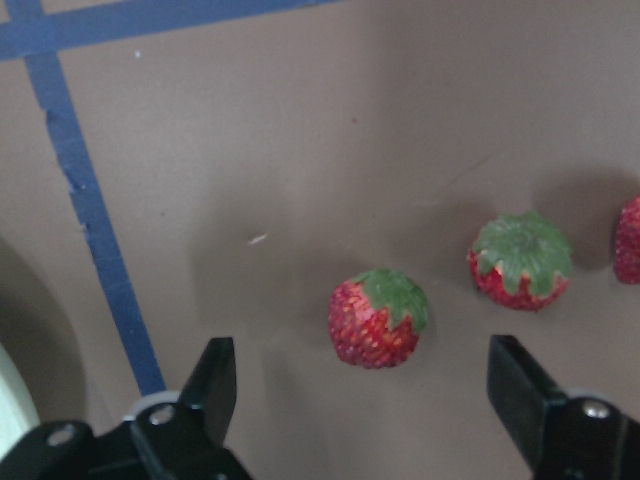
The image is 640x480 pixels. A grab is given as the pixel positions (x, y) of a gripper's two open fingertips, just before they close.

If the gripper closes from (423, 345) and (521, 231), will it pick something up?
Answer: No

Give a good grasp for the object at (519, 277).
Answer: [[453, 306], [558, 188]]

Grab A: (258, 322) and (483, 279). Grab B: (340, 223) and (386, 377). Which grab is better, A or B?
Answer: B

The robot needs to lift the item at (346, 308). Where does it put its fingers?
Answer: [[296, 332], [447, 273]]

